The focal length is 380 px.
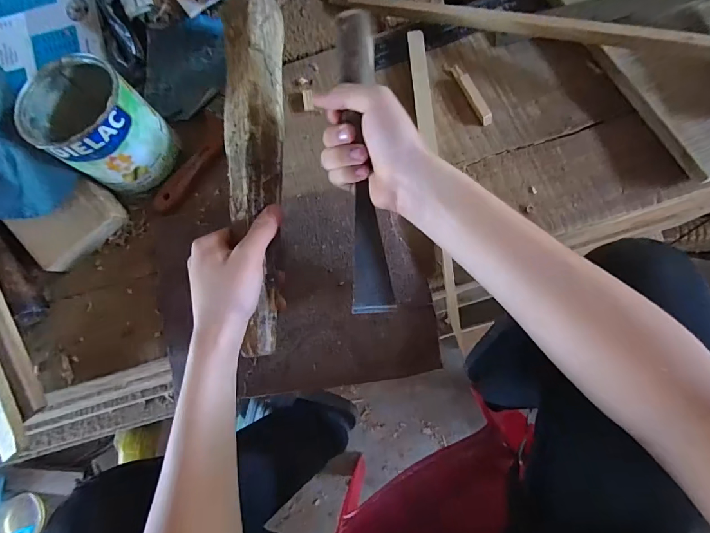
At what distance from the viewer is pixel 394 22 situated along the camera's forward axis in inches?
18.24

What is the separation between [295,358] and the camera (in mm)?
378

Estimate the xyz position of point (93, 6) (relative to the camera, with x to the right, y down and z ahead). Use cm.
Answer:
(-30.8, -30.7, 45.2)

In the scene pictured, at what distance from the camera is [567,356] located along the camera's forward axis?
26.3 cm

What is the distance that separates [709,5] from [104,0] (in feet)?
2.134

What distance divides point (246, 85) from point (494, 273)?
11.77 inches

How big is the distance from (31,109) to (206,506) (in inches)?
15.35

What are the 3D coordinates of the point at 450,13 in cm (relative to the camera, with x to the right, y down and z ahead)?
(11.1, -29.3, 43.0)

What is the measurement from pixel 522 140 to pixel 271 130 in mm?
258

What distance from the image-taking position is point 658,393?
0.223 metres

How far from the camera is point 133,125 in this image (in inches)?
14.56

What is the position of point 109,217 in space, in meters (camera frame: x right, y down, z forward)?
(-0.257, -0.052, 0.408)

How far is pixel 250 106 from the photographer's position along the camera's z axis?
371mm

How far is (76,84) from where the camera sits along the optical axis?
391 mm

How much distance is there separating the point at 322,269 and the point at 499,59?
30.6 cm

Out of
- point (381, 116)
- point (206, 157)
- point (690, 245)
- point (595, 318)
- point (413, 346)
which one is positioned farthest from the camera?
point (690, 245)

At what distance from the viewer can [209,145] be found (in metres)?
0.444

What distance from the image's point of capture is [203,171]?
43.8 centimetres

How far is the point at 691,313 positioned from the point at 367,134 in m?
0.295

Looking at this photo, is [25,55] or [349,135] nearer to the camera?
[349,135]

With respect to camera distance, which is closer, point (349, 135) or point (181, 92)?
point (349, 135)

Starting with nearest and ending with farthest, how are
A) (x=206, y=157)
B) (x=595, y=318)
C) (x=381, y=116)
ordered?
1. (x=595, y=318)
2. (x=381, y=116)
3. (x=206, y=157)

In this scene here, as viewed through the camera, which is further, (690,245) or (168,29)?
(690,245)
